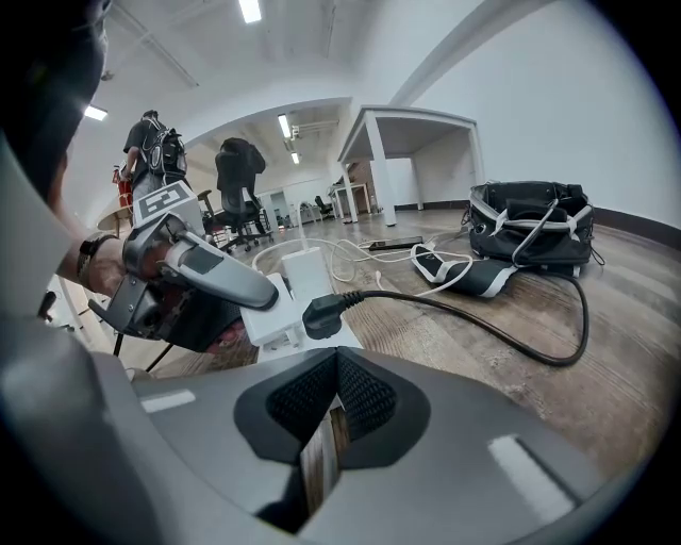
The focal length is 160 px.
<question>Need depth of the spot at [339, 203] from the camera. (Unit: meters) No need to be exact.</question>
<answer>about 3.7 meters</answer>
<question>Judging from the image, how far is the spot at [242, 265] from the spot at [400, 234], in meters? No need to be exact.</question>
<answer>about 0.7 meters</answer>
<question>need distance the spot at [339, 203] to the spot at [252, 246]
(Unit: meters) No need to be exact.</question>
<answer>about 2.6 meters</answer>
